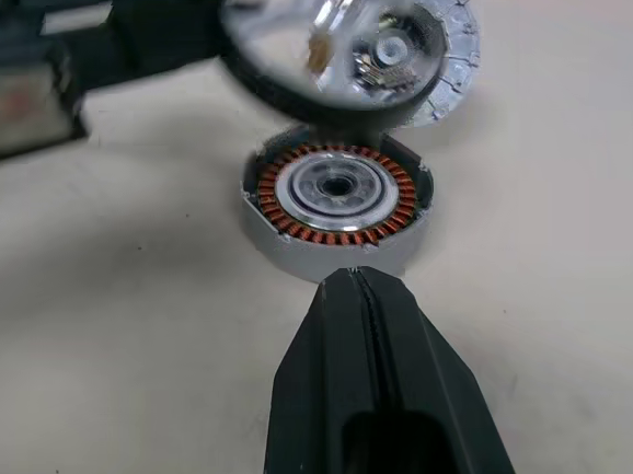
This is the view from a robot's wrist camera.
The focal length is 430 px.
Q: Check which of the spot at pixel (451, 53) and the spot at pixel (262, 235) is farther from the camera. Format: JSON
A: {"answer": "spot at pixel (451, 53)"}
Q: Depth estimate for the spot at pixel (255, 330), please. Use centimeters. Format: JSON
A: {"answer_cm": 18.4}
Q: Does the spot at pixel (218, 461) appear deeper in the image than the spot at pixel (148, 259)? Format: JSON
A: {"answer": false}
